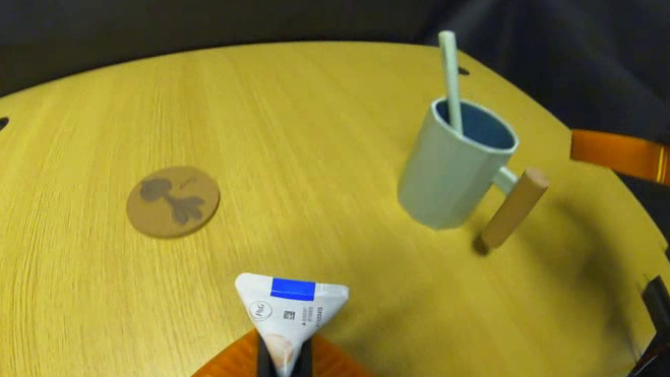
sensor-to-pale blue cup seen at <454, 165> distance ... 22.9 cm
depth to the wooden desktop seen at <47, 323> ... 14.2 cm
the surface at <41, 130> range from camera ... 29.6 cm
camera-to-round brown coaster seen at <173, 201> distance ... 24.4 cm
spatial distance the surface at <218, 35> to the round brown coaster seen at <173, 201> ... 43.9 cm
